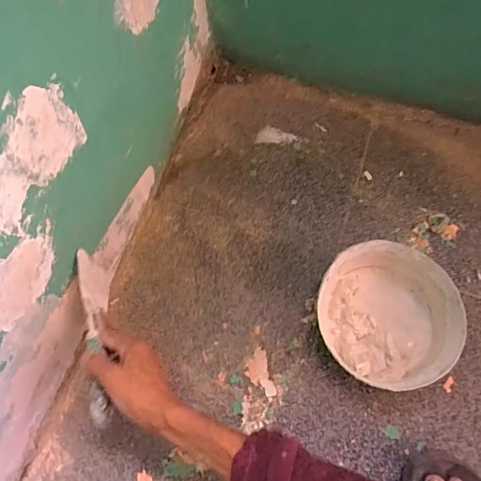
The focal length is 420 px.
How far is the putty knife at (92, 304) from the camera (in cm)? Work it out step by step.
Edge pixels: (86, 251), (102, 429)
Actual size across the view ≈ 21.8 cm
Size in pixels = √((102 − 86)² + (429 − 251)²) = 179 px
Distance from the camera = focal length × actual size / size in pixels = 420 × 21.8 / 179 = 51.2 cm
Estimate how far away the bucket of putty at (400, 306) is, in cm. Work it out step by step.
Edge pixels: (391, 241), (392, 391)
Actual size across the view ≈ 20.5 cm
Size in pixels = √((392 − 391)² + (391 − 241)²) = 150 px
Distance from the camera = focal length × actual size / size in pixels = 420 × 20.5 / 150 = 57.4 cm
